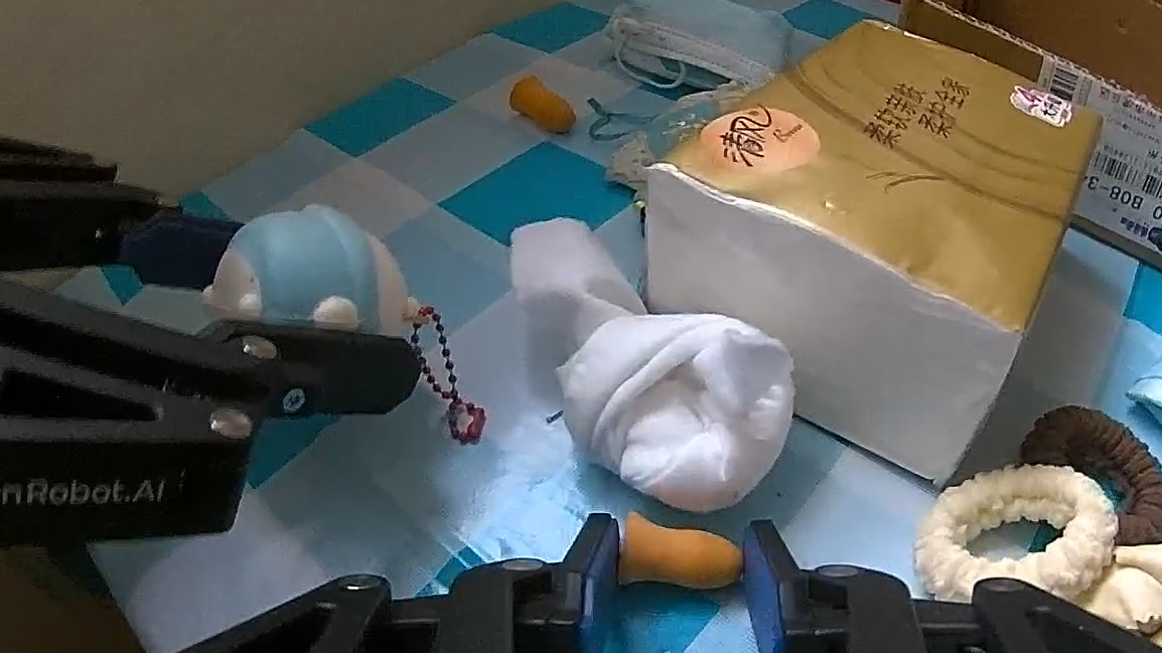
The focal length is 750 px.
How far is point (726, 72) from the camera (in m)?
0.297
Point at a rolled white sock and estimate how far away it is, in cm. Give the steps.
Location: (679, 397)
Edge pixels: (577, 450), (666, 314)
Span in pixels = √((666 − 577)² + (450 − 314)²) = 163 px
True span ≈ 3.9 cm
Depth = focal length × true span ÷ span in pixels = 750 × 3.9 ÷ 163 = 17.9 cm
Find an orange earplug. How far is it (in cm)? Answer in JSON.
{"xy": [684, 558], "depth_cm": 15.7}
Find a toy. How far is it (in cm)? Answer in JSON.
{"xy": [306, 267], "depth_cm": 14.6}
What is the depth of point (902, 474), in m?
0.190
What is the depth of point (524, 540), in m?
0.173
